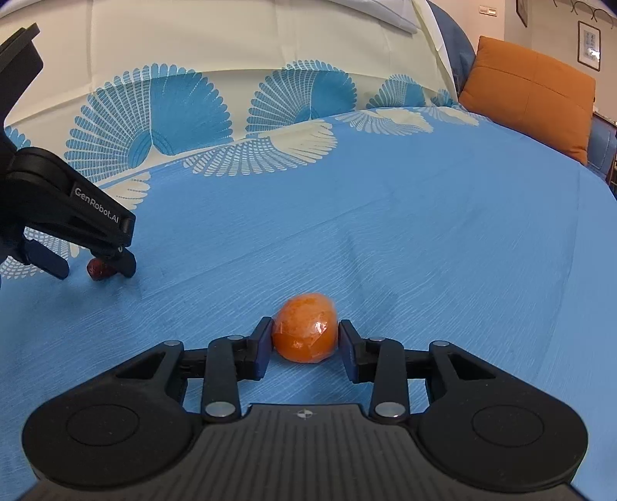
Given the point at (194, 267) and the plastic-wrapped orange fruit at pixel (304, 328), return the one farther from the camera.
For the point at (194, 267) versus the plastic-wrapped orange fruit at pixel (304, 328), the deeper object is the point at (194, 267).
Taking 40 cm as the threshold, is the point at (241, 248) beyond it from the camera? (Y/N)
N
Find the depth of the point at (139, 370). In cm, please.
The distance from the camera to the point at (139, 370) is 7.3 cm.
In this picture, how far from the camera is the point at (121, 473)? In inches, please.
From the viewpoint of this photo, the point at (121, 473) is 1.2 in away.
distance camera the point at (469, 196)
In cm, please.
Looking through the camera, the point at (469, 196) is about 30.5 cm away.
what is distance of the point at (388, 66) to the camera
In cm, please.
From the lens, the point at (388, 66) is about 57.8 cm away.
